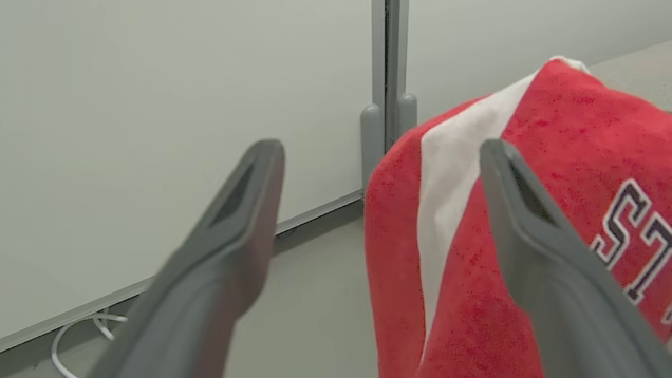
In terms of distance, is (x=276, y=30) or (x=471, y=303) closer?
(x=471, y=303)

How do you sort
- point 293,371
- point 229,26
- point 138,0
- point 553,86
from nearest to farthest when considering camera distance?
point 553,86
point 138,0
point 229,26
point 293,371

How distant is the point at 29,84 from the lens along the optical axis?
595 mm

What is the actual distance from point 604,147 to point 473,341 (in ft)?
0.226

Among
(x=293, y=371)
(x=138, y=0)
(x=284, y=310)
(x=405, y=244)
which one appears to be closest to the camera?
(x=405, y=244)

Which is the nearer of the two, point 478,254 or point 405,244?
point 478,254

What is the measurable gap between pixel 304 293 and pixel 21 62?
0.506 meters

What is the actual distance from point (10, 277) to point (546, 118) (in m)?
0.723

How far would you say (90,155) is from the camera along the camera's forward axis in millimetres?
669

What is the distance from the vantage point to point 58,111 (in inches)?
24.61

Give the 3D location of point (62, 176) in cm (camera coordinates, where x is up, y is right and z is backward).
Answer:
(1.7, -32.8, -66.5)

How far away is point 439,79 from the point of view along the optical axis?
36.34 inches

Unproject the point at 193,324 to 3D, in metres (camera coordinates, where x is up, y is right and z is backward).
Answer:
(-0.017, -0.018, -0.072)

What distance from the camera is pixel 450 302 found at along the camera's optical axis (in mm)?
161

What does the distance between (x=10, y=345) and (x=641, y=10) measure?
1.418 m

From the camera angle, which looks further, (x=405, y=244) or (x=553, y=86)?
(x=405, y=244)

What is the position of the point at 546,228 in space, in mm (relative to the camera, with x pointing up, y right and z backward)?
(-6, 32, -77)

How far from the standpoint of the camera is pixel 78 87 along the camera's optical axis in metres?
0.622

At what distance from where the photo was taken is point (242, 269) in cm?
8.3

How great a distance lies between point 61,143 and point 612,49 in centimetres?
117.1

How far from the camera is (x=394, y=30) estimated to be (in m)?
0.821

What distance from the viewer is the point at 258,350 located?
778 mm

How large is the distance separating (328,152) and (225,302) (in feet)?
2.601
